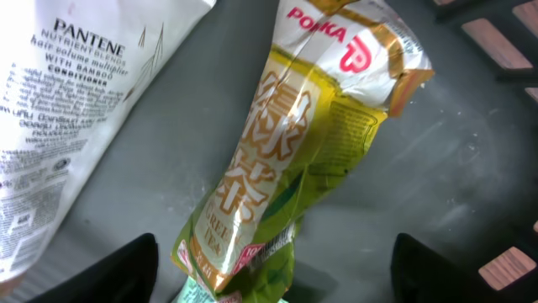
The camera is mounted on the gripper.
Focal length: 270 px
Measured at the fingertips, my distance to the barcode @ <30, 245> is 13 cm.
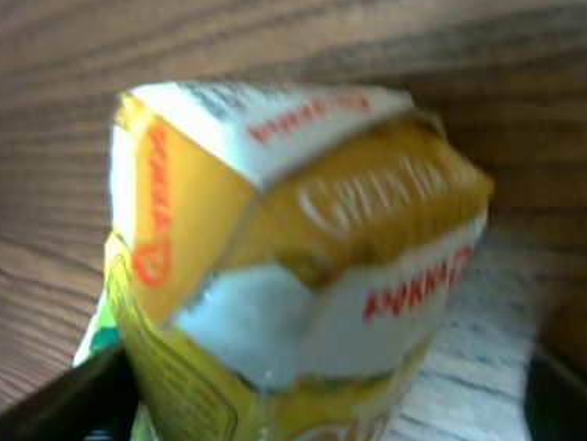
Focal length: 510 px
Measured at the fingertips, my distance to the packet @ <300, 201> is 5 cm.
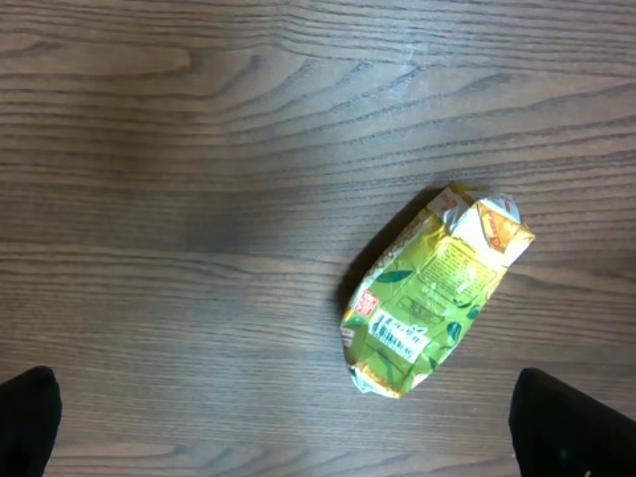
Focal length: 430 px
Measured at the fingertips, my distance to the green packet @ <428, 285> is 17 cm.
